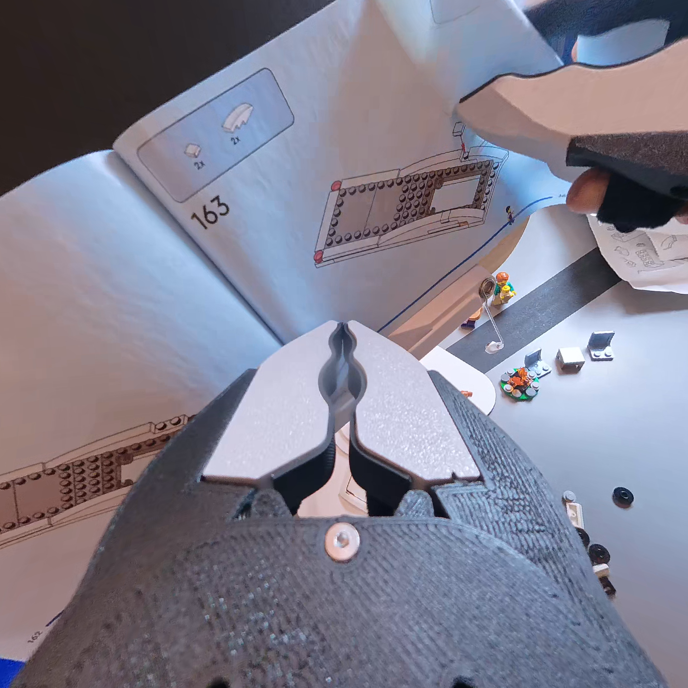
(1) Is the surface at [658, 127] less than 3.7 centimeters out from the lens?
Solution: No.
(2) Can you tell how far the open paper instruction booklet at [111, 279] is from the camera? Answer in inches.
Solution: 3.9 inches from the camera.
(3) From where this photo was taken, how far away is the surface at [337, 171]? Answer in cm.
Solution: Close to 11.5 centimeters.
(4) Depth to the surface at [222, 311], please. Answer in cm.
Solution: It's 11.5 centimeters away.
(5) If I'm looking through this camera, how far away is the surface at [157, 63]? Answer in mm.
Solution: About 86 millimeters.
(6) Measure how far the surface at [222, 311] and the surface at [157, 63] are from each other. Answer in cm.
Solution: Around 7.7 centimeters, point to point.
